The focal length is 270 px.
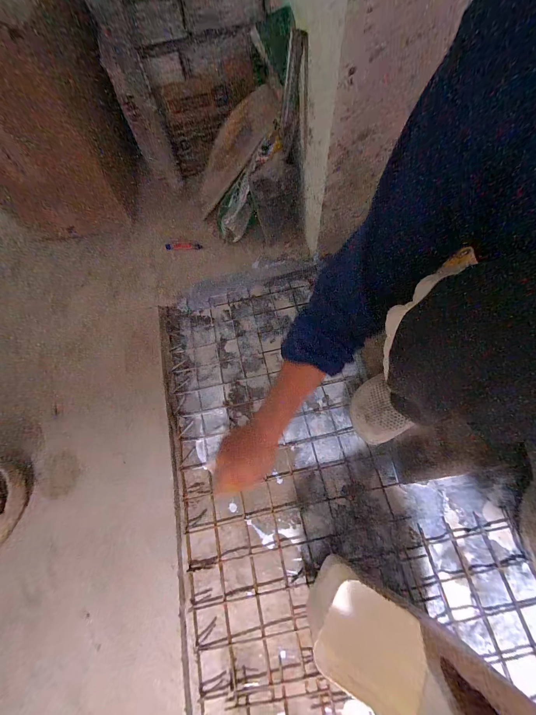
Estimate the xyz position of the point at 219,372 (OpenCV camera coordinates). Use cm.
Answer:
(-11.4, 3.6, 63.6)

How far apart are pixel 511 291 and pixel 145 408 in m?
0.700

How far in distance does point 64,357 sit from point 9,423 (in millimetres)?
173

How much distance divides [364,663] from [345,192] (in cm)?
74.0

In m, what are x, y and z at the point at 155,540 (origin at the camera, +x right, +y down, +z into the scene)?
(-0.209, 0.340, 0.495)

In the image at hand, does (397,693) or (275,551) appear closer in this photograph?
(397,693)

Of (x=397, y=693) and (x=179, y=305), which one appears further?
(x=179, y=305)

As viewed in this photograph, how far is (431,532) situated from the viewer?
1.606ft

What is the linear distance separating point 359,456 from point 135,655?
50.1 centimetres

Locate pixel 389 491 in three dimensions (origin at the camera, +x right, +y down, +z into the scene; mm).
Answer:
(237, 260, 519)

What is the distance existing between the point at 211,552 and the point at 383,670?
297 mm

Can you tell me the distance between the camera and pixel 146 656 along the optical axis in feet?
1.410

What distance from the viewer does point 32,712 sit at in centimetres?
42.6

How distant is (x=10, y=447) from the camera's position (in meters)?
0.561

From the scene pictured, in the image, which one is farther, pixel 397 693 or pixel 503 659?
pixel 503 659

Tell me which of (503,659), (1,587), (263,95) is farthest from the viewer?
(263,95)

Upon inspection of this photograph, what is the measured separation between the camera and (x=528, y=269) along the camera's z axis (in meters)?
0.376

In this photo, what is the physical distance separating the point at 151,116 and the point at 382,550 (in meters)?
0.997

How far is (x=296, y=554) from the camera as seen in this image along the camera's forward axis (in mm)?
485

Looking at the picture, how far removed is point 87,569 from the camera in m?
0.482

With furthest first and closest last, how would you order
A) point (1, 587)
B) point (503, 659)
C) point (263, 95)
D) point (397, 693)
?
1. point (263, 95)
2. point (1, 587)
3. point (503, 659)
4. point (397, 693)

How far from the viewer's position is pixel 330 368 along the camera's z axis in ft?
1.989

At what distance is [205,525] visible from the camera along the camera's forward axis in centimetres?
51.3
